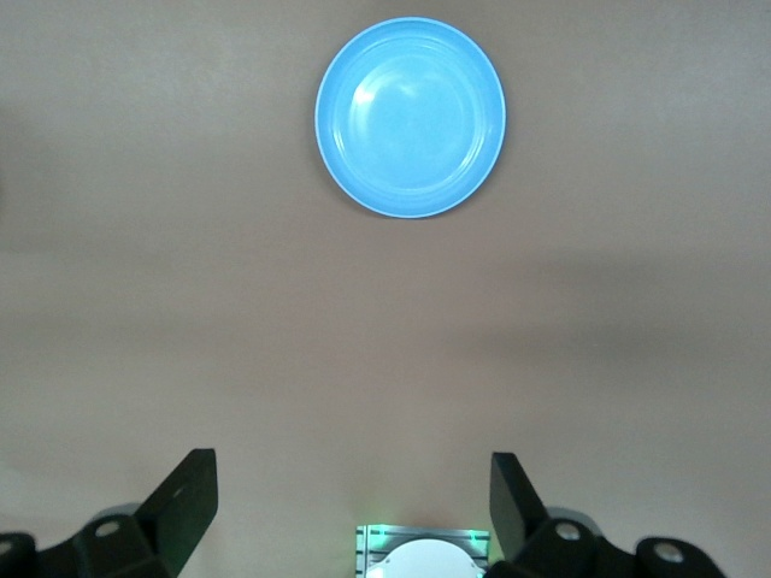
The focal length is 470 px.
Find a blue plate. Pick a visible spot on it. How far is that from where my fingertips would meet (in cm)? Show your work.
Where the fingertips would meet: at (357, 460), depth ~ 16.4 cm
Blue plate: at (411, 105), depth ~ 50.3 cm
Ahead = object depth - fingertip depth = 50.3 - 16.4 = 33.9 cm
Right of the fingertips ~ 3.5 cm
Down from the fingertips ~ -26.1 cm
Distance = sqrt(ahead**2 + right**2 + down**2) = sqrt(33.9**2 + 3.5**2 + (-26.1)**2) = 42.9 cm
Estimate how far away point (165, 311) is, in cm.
58.9
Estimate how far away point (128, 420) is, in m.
0.641
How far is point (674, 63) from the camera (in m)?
0.486
